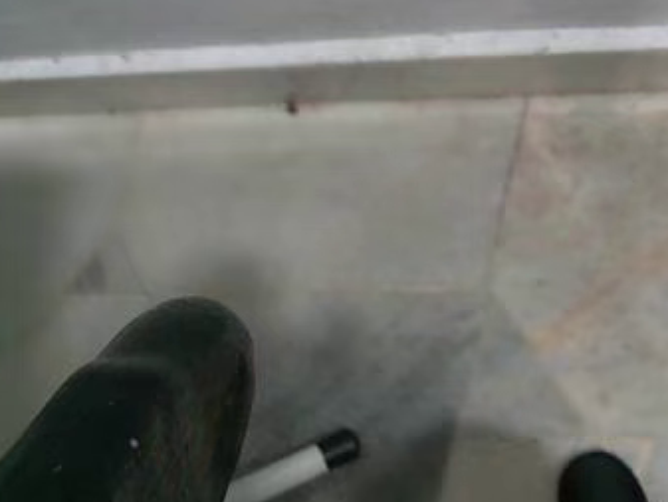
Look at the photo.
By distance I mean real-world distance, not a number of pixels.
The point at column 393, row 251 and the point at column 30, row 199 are 0.398 m apart.
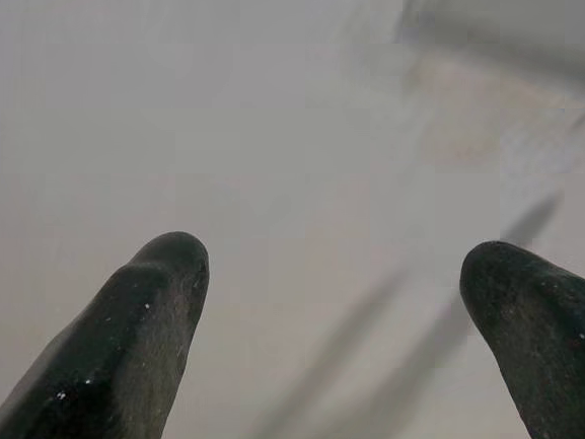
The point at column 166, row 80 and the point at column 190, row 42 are 0.019 m apart.
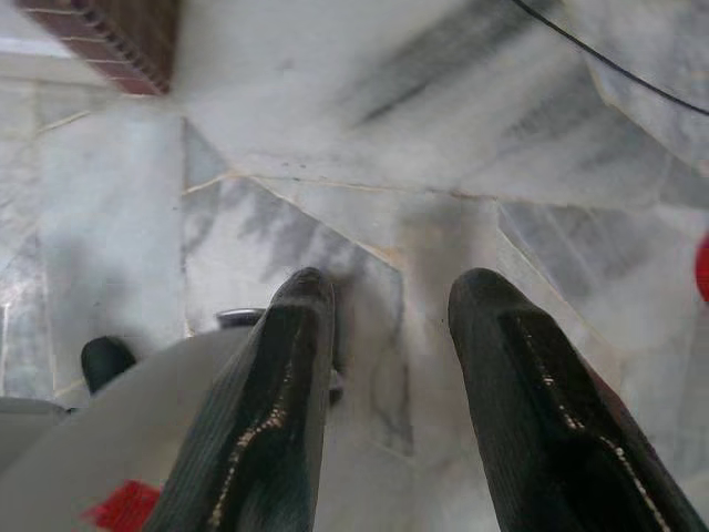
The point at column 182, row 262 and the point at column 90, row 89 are 0.291 m apart.
